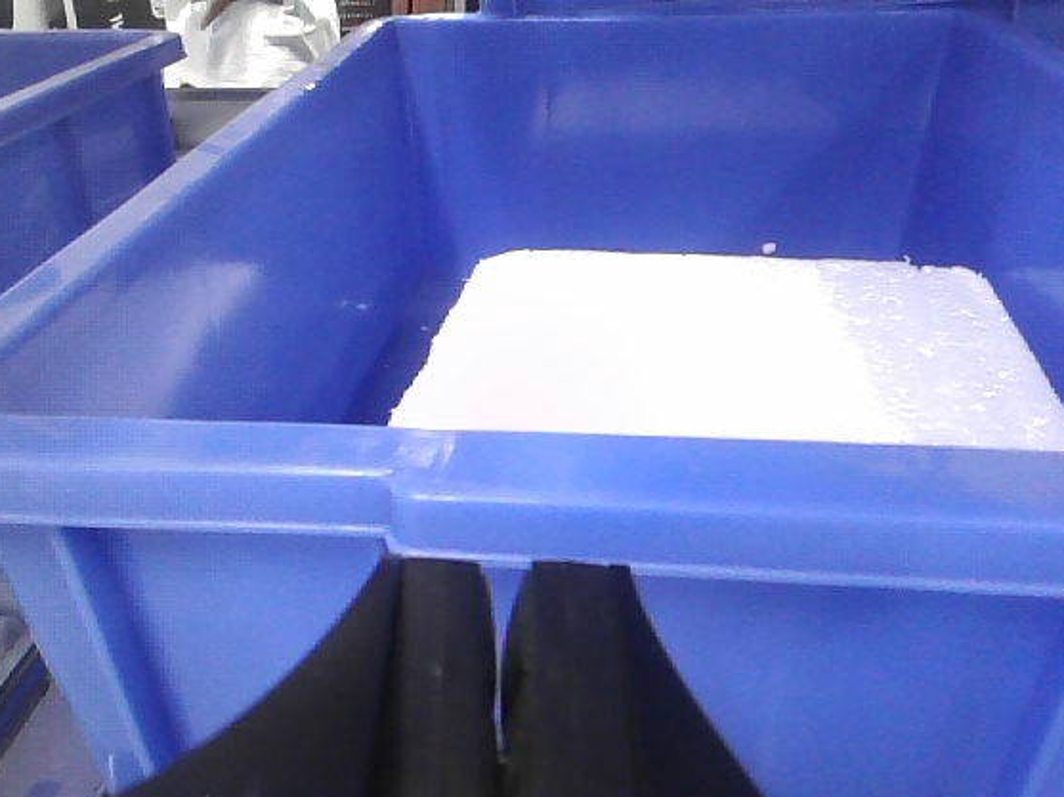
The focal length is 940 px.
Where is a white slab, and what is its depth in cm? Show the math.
Location: (747, 344)
Edges: (433, 336), (1036, 358)
Size in the image = sqrt((1036 - 433)^2 + (358 - 336)^2) = 603 px
Real size ≈ 27.2 cm
Distance = focal length * real size / size in the image = 940 * 27.2 / 603 = 42.4 cm
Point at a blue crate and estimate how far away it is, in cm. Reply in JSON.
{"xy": [457, 478], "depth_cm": 15.4}
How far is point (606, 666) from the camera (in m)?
0.089
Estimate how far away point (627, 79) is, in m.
0.587
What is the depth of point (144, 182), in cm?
59.5
